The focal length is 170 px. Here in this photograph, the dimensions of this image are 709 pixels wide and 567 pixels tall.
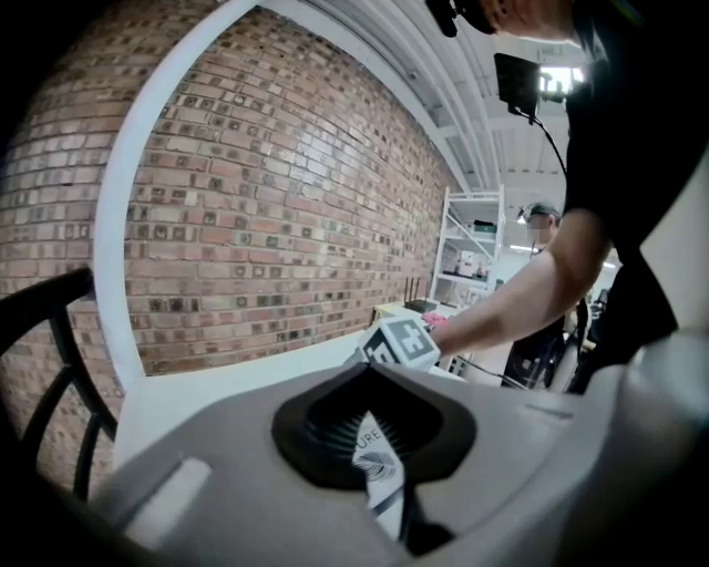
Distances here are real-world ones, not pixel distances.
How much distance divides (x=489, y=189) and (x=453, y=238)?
1.96 meters

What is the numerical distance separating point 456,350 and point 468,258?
2553mm

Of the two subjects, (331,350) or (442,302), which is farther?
(442,302)

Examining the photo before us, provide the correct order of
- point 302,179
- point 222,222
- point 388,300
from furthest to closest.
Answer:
point 388,300, point 302,179, point 222,222

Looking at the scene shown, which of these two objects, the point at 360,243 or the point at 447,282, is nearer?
the point at 360,243

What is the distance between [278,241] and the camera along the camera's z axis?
0.65 meters

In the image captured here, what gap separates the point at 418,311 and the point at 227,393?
1182 mm

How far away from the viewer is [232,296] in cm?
55.2

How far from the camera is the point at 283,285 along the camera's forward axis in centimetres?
69.1

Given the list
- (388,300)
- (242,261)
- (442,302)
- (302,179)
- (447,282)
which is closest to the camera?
(242,261)

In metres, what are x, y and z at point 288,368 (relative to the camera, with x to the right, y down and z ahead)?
(-0.195, 0.243, 0.416)

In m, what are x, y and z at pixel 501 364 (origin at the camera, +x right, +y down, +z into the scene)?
(2.087, 1.228, 1.859)

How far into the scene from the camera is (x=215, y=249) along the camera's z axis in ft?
1.59

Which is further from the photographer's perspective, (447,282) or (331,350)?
(447,282)

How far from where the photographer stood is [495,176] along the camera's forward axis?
6.672ft

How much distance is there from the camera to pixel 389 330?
7.29 inches

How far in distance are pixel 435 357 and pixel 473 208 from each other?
2165 mm

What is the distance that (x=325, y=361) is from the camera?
19.01 inches

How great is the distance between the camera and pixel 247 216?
21.35 inches

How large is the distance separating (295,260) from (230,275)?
271mm

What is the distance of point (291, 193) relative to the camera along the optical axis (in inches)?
25.15

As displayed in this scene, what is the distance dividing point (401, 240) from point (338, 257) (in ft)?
2.08

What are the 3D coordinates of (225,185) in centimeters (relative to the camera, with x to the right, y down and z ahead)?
(-47.9, -34.5, 45.9)
